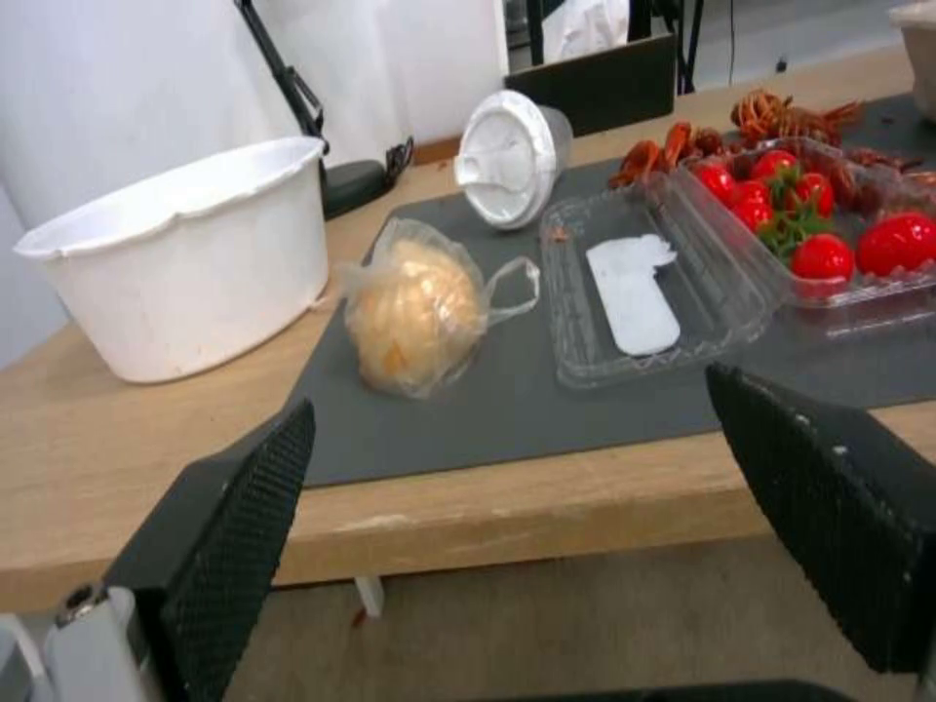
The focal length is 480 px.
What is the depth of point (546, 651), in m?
1.012
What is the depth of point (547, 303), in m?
0.326
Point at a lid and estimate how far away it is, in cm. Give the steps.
Position in the image: (505, 162)
Edges: (460, 144), (554, 175)
Apparent span = sqrt((554 - 460)^2 + (175 - 144)^2) = 99 px
Physical span: about 8.7 cm
Depth = focal length * physical span / apparent span = 480 * 8.7 / 99 = 42.2 cm
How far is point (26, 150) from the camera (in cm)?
85.0
